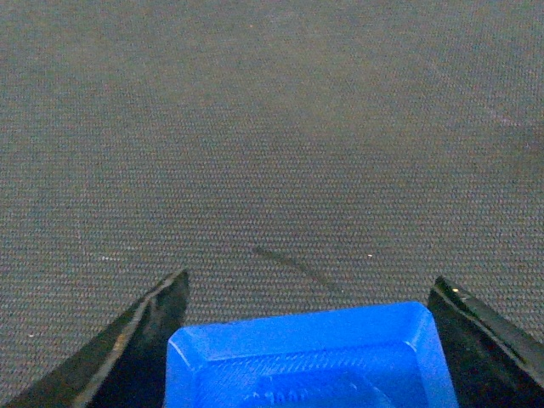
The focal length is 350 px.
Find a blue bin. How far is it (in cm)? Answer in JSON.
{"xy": [372, 356], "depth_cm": 7.1}
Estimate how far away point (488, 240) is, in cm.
13.3
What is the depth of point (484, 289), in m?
0.124
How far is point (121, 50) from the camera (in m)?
0.198
